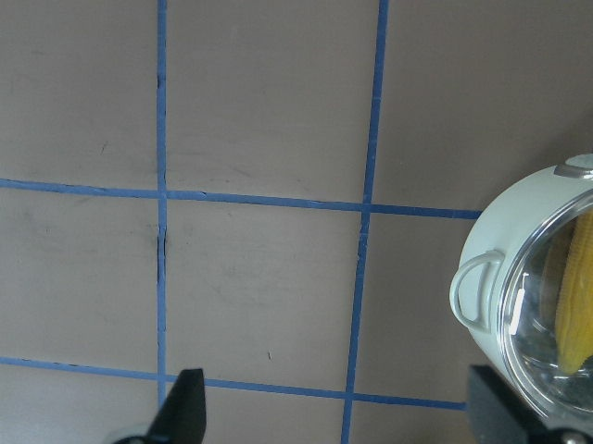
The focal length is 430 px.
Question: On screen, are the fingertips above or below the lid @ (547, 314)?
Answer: below

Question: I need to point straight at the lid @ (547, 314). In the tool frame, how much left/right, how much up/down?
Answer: right by 243 mm, down by 66 mm

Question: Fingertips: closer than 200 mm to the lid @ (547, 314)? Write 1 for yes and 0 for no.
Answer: 0

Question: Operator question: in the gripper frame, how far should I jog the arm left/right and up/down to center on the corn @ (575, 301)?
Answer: right by 257 mm, down by 45 mm

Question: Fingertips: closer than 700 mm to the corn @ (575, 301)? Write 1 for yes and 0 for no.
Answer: 1

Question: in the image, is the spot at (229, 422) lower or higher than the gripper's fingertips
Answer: lower

